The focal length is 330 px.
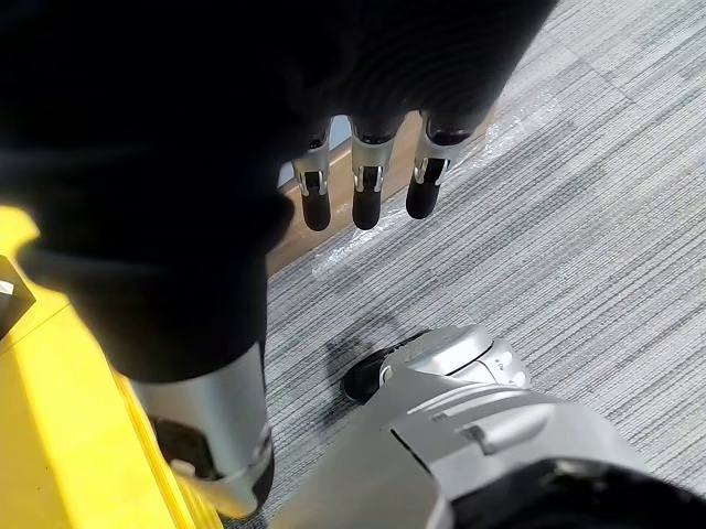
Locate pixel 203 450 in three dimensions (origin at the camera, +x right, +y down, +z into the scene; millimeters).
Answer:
(-32, 40, 78)

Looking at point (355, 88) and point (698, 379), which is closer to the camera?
point (355, 88)

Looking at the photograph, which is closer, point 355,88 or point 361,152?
point 355,88

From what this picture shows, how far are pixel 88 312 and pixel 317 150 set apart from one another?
0.096m

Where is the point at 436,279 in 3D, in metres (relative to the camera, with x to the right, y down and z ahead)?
(0.154, 0.002, 0.544)

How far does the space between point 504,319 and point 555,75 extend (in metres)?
0.452

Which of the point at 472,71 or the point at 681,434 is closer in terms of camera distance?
the point at 472,71

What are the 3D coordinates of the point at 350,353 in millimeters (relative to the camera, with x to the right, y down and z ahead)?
(12, 123, 539)

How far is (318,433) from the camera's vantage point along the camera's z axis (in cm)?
52.3

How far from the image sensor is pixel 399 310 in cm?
54.2

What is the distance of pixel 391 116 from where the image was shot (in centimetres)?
7.8

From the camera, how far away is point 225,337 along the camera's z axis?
0.214 feet

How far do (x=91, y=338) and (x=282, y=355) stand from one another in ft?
0.914

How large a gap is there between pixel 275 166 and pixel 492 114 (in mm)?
657

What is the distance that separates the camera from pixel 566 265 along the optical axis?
1.721ft

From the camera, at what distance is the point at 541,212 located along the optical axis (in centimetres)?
54.6

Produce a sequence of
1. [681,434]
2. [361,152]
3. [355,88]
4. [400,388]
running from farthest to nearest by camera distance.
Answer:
[681,434] > [400,388] > [361,152] > [355,88]

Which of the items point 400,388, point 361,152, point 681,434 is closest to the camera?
point 361,152

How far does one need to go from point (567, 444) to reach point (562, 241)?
1.789 ft

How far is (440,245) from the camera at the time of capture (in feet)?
1.824

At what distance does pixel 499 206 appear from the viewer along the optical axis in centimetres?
55.6

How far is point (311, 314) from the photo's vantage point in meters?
0.564

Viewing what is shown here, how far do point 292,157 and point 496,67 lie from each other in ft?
0.157
